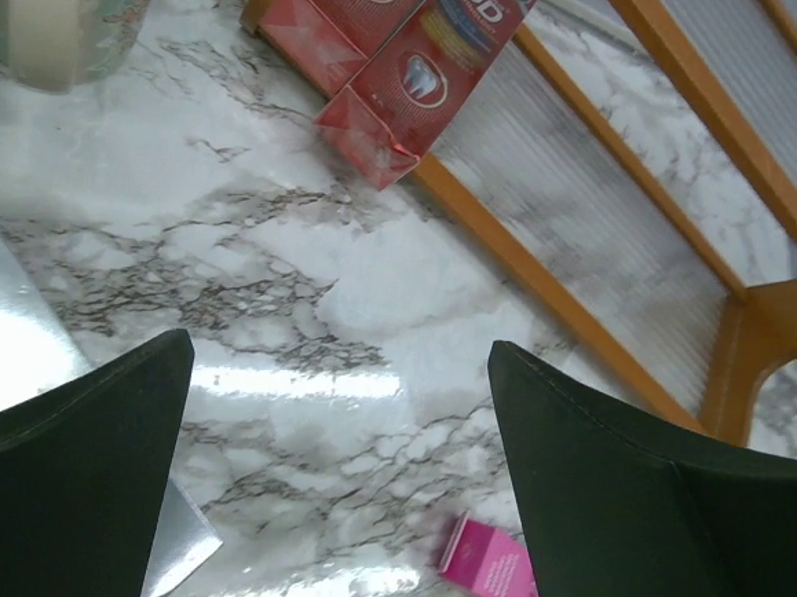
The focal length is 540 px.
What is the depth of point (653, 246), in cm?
48.3
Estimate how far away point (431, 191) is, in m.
0.340
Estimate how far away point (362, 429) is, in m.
0.309
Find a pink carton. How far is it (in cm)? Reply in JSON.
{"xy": [483, 560], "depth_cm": 29.3}
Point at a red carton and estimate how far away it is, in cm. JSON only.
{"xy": [388, 116], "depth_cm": 27.6}
